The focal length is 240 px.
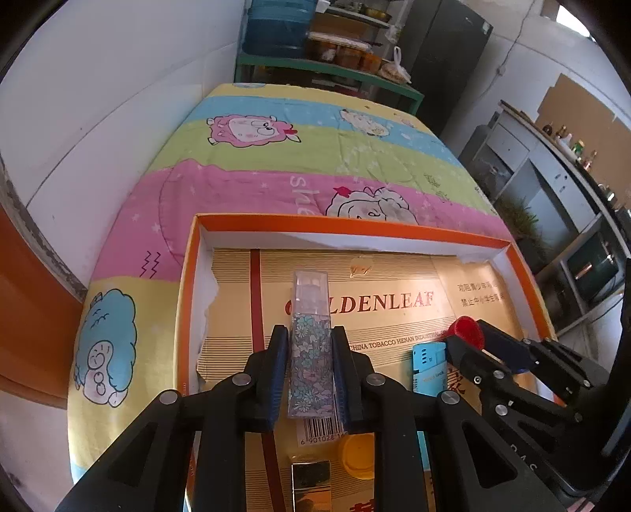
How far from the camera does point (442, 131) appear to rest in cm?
186.9

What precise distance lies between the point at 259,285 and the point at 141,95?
235 millimetres

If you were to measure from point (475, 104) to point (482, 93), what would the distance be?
5.49 inches

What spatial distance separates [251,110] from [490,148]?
1511 millimetres

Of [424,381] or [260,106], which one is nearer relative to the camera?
[424,381]

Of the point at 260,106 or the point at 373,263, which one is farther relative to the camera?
the point at 260,106

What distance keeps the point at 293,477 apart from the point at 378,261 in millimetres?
153

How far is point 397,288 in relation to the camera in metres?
0.170

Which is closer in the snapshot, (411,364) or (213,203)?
(411,364)

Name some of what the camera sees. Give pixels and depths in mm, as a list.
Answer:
- lighter (428, 366): 125 mm
- cartoon quilt (276, 166): 228 mm

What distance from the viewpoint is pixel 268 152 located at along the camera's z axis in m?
0.240

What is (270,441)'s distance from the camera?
9.8cm

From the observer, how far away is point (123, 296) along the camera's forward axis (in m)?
0.123

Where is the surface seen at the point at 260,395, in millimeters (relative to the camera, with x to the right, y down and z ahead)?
(-17, 43, 74)

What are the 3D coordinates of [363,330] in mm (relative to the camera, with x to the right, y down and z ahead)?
(33, 37, 146)

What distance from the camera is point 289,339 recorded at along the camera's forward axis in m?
0.118

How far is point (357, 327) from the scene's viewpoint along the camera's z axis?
146mm

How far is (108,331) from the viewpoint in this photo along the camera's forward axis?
0.108 meters
